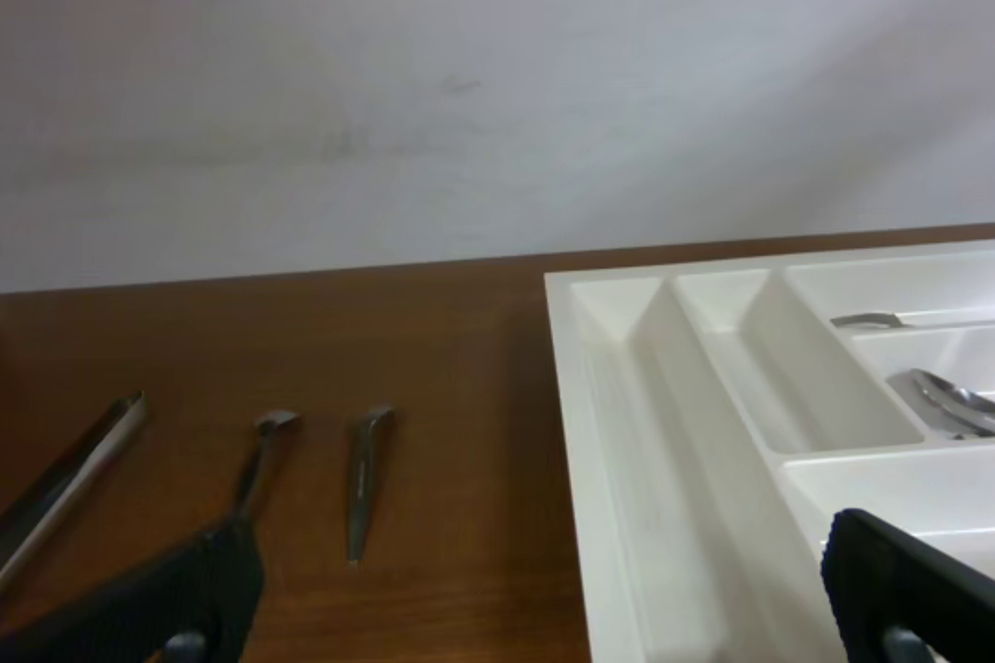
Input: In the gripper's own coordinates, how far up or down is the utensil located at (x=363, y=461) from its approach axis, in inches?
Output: 6.2 inches down
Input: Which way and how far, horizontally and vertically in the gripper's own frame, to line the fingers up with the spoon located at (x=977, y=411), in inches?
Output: 10.1 inches to the right and 5.0 inches down
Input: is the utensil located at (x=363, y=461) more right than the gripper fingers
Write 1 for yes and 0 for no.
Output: 0
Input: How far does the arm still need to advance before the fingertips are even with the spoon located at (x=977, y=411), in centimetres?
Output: Around 22.8 centimetres
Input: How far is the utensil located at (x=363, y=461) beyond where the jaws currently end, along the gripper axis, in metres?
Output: Around 0.219 metres
